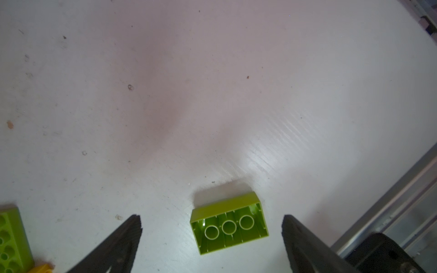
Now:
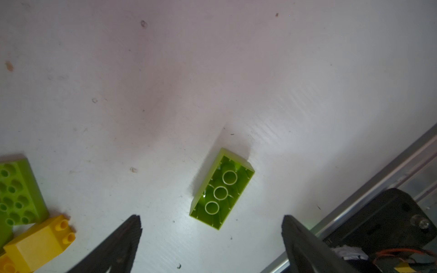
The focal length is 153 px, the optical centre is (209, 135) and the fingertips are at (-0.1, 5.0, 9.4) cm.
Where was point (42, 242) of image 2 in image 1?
out of view
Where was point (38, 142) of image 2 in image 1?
[30, 191]
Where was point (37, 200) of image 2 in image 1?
[23, 250]
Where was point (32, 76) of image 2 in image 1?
[29, 133]
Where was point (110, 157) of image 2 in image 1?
[96, 205]
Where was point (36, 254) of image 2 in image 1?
out of view
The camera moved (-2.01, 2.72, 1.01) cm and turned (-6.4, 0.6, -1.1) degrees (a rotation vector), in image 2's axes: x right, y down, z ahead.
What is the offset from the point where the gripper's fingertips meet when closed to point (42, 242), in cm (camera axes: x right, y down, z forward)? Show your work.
Same point in image 1: out of view, so can't triangulate
Depth by eye ≈ 14.8 cm
Right of the camera ≈ -16.3 cm
Down from the camera ≈ 9.7 cm
Offset = (right, down, depth) - fingertips = (-16.3, 9.7, 14.8) - (-0.1, 5.0, 9.4) = (-16.2, 4.7, 5.4) cm
Between the fingers? no
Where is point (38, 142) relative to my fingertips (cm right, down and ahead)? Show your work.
Same point in image 1: (30, 191)
Lens distortion: small, but non-square pixels can throw off triangulation
Depth by eye ≈ 14.9 cm
Right of the camera ≈ -16.7 cm
Down from the camera ≈ 0.5 cm
Offset = (right, down, depth) - fingertips = (-16.7, 0.5, 14.9) - (-0.1, 5.0, 9.4) = (-16.6, -4.5, 5.5) cm
Between the fingers? no
